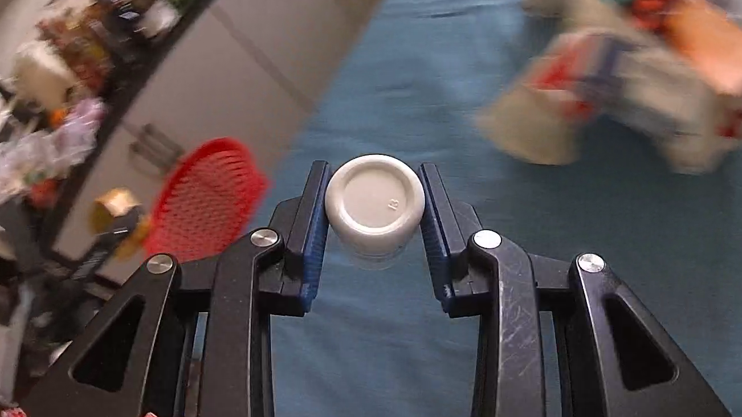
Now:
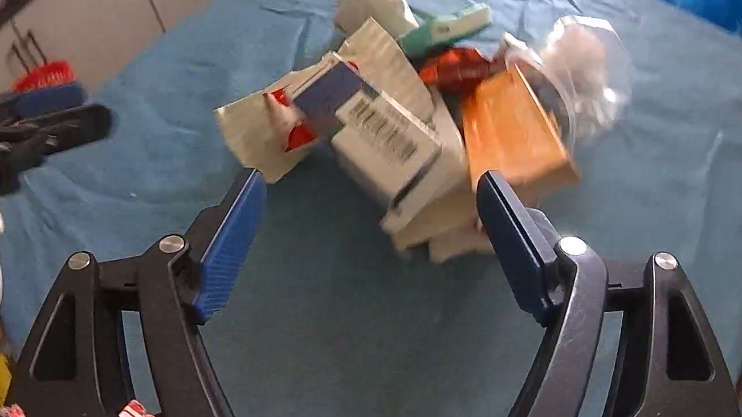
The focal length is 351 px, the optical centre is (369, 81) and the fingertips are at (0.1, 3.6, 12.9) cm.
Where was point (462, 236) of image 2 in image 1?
[715, 144]
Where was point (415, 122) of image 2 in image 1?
[670, 62]
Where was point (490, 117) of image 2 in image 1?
[694, 41]
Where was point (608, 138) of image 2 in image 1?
out of view
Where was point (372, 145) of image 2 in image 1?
[661, 90]
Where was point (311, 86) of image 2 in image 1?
[591, 59]
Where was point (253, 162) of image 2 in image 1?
[537, 152]
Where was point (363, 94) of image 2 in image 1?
[623, 52]
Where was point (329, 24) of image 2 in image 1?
[505, 10]
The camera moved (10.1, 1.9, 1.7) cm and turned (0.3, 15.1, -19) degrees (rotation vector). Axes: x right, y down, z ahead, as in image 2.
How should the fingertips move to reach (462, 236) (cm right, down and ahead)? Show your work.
Match in image 1: (715, 144)
Lens distortion: too large to triangulate
Depth: about 17.3 cm
Right of the camera: about 5.0 cm
Down from the camera: about 8.5 cm
From the fingertips = (right, down, depth) - fingertips = (5.0, 8.5, 17.3) - (0.1, 3.6, 12.9) = (4.9, 4.9, 4.4) cm
Between the fingers? no
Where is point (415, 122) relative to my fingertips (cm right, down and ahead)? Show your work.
Match in image 1: (670, 62)
Lens distortion: too large to triangulate
Depth: about 16.3 cm
Right of the camera = (x - centre x) * depth / focal length = (415 - 369) * 16.3 / 351 = 2.1 cm
Down from the camera = (y - centre y) * depth / focal length = (122 - 81) * 16.3 / 351 = 1.9 cm
From the fingertips = (right, down, depth) - fingertips = (2.1, 1.9, 16.3) - (0.1, 3.6, 12.9) = (2.0, -1.7, 3.4) cm
Between the fingers? no
